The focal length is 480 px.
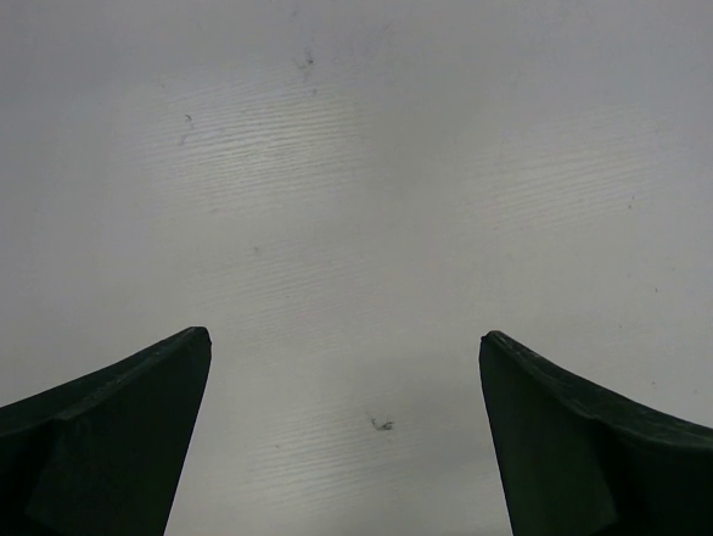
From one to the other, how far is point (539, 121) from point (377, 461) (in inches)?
11.08

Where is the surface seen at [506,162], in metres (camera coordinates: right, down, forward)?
(0.111, -0.077, 0.352)

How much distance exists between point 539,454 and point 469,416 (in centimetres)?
27.7

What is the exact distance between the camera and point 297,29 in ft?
1.12

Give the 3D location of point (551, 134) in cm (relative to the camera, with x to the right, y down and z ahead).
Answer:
(14.4, -9.8, 35.2)

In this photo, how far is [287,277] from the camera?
348 millimetres

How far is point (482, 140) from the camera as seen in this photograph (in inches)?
13.79

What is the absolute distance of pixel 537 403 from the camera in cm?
9.9

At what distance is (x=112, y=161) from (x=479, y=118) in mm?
265

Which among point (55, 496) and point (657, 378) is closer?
point (55, 496)

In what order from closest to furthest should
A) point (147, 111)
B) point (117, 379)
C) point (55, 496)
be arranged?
point (55, 496) → point (117, 379) → point (147, 111)

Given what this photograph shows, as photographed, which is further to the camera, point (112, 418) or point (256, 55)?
point (256, 55)

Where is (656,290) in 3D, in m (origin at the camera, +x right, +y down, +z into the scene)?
(0.232, 0.017, 0.362)

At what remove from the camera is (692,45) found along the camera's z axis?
355 millimetres

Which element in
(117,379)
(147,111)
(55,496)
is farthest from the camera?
(147,111)

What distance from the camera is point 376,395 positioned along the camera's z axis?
355 mm

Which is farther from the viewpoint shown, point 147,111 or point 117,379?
point 147,111

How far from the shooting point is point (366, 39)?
1.127ft

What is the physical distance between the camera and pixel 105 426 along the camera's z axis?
89mm

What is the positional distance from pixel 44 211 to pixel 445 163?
0.29m

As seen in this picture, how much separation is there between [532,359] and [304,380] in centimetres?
25.9

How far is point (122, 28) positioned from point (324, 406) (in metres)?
0.30

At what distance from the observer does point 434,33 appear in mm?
345
